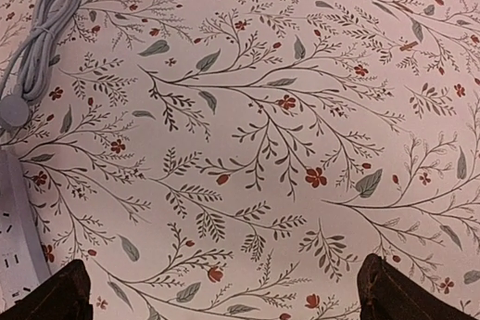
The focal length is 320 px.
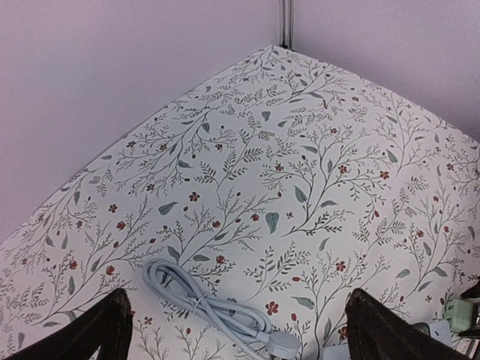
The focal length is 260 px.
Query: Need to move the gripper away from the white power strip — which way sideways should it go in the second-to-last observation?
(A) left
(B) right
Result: (B)
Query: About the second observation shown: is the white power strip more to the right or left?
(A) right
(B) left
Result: (A)
